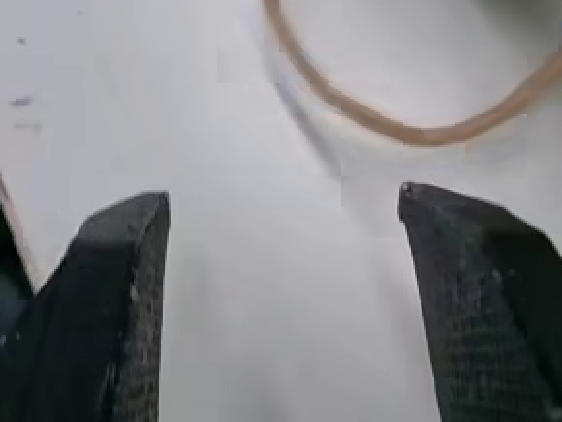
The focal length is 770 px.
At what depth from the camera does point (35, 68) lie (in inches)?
6.45

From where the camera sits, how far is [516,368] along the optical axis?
0.228ft

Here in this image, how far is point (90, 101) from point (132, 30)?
0.019 meters

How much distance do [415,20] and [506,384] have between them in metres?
0.114

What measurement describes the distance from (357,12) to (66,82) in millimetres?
66

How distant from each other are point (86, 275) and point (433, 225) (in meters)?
0.042

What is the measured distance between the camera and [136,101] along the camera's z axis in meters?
0.163

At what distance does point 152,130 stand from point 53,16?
36 mm

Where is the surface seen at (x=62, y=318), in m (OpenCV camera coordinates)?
(-0.020, 0.010, 0.068)

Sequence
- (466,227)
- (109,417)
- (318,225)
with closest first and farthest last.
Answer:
(109,417) → (466,227) → (318,225)

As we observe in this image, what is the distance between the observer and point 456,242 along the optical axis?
0.278ft

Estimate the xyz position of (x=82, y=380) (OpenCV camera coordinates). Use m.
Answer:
(-0.016, 0.014, 0.062)

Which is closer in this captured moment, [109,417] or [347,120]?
[109,417]

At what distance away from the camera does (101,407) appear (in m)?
0.060

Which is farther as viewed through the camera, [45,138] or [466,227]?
[45,138]

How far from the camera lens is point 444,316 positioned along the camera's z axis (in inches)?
3.48

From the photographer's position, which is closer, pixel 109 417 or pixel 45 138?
pixel 109 417

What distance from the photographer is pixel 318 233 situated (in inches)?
6.14

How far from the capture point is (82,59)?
0.540 feet

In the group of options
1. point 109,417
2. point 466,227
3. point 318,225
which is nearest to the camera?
point 109,417

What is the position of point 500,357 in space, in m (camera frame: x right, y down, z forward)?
(0.020, 0.013, 0.072)

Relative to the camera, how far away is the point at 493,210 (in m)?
0.089

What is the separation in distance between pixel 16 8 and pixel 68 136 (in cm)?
3.4
